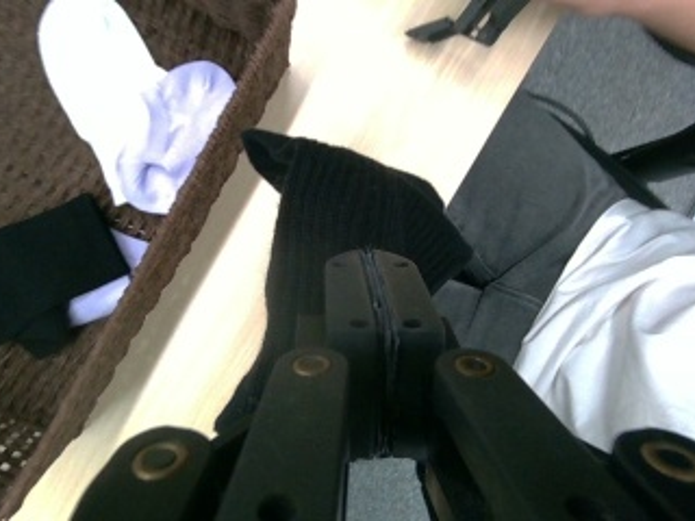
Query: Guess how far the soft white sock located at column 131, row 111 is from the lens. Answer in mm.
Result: 365 mm
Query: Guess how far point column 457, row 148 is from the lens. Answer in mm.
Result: 443 mm
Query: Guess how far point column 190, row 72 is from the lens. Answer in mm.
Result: 373 mm
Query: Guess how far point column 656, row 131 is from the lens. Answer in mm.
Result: 1242 mm
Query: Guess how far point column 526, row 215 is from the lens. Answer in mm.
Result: 545 mm
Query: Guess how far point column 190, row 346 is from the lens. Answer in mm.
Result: 414 mm
